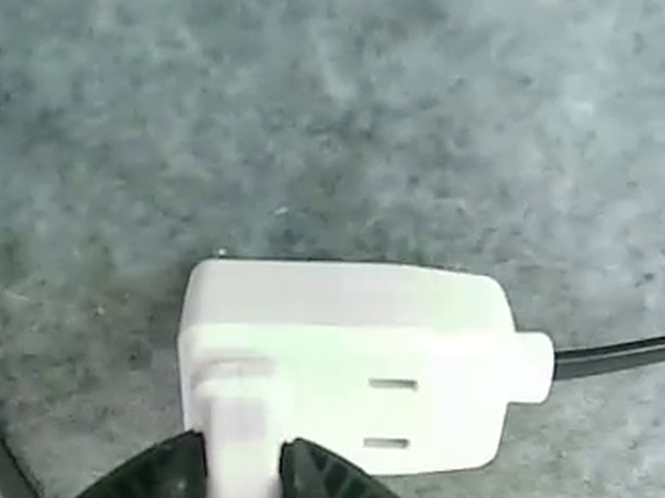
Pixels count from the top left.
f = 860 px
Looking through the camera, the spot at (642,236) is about 14.2cm away.
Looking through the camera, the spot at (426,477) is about 15.9cm away.
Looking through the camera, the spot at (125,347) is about 14.6cm away.
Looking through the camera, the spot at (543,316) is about 14.7cm away.
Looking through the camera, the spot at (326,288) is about 13.0cm away.
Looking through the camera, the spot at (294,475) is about 12.0cm away.
